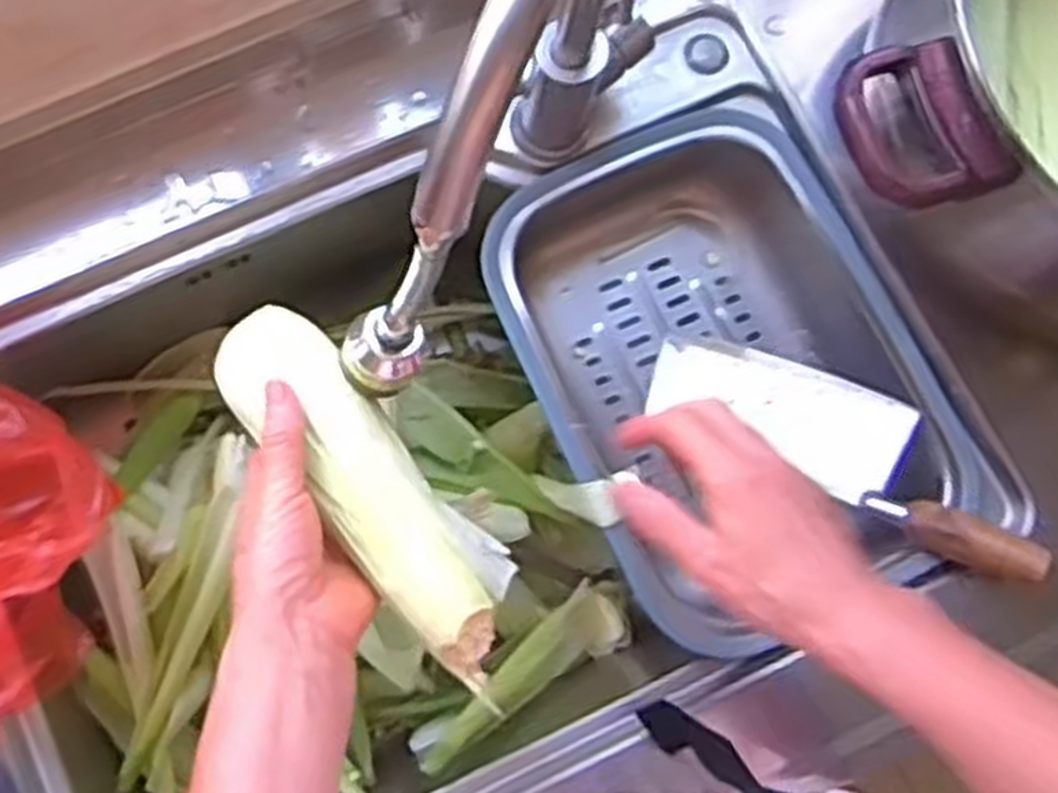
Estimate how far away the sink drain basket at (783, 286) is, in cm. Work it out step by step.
Endpoints: (530, 184), (770, 650)
Real size: about 37.2 cm
Size in the image = sqrt((770 - 530)^2 + (650 - 184)^2) = 524 px
Focal length: about 1090 px
Depth = focal length * real size / size in the image = 1090 * 37.2 / 524 = 77.4 cm
